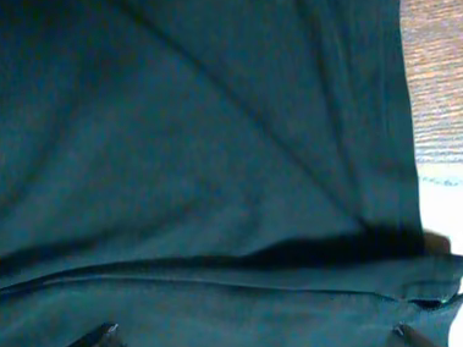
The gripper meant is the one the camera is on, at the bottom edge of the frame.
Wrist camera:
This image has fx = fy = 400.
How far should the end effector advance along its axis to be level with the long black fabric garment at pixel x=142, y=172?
152 mm

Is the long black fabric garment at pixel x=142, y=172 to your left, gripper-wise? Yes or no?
yes

